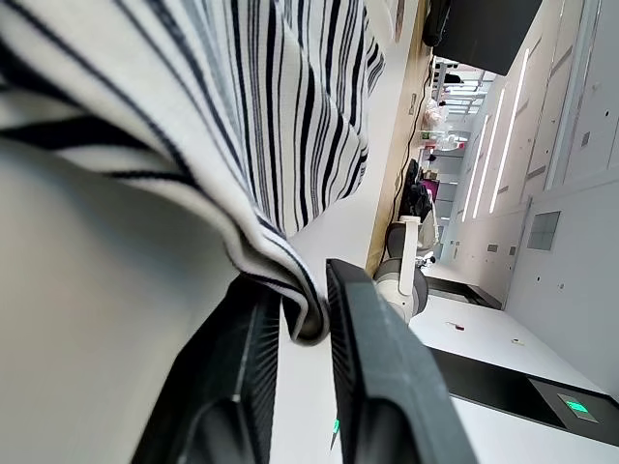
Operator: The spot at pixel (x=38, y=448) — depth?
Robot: Approximately 61 millimetres.
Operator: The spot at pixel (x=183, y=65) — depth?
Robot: Approximately 61 millimetres.
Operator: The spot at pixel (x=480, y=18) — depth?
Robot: Approximately 757 millimetres.
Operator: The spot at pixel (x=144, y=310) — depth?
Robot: Approximately 78 millimetres.
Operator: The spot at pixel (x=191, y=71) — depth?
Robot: Approximately 63 millimetres.
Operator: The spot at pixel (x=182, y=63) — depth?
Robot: Approximately 61 millimetres.
